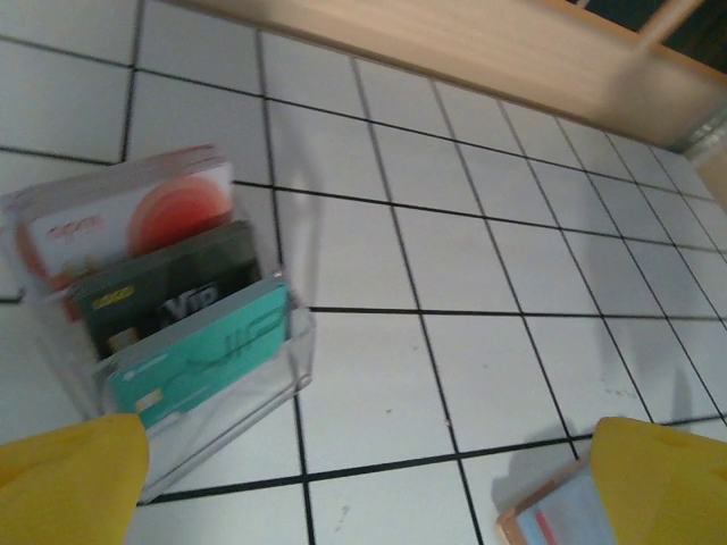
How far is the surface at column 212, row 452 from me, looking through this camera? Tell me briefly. Estimated at 22.4 centimeters.
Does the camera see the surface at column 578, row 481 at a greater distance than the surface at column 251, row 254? yes
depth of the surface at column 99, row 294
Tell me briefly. Close to 18.2 centimeters.
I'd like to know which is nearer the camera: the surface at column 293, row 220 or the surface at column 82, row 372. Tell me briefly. The surface at column 82, row 372 sits closer.
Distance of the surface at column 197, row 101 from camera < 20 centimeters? no
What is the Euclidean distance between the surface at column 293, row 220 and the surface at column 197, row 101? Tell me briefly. I get 12.6 centimeters.
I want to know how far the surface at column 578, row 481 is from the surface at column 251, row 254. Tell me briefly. They're about 25.4 centimeters apart.
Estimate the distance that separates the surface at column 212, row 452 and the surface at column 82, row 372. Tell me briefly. 7.2 centimeters or so.
